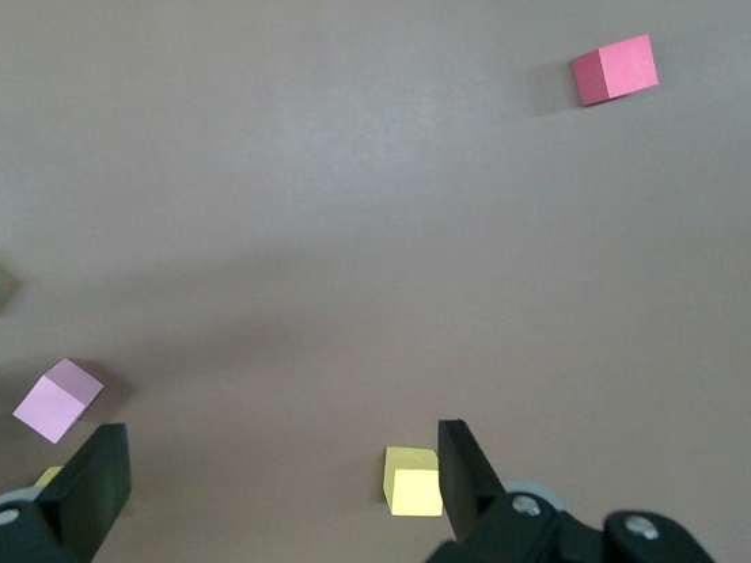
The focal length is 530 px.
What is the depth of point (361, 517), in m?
0.695
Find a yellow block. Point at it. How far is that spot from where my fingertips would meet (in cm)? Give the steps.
Where the fingertips would meet: at (284, 430), depth ≈ 16.4 cm
Yellow block: at (412, 482), depth ≈ 63.3 cm
Forward = object depth − fingertip depth = 63.3 − 16.4 = 46.9 cm
Right of the fingertips ≈ 12.3 cm
Down from the fingertips ≈ 23.5 cm
Distance = √(forward² + right² + down²) = √(46.9² + 12.3² + 23.5²) = 53.9 cm
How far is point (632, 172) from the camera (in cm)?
67.0
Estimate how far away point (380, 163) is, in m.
0.655
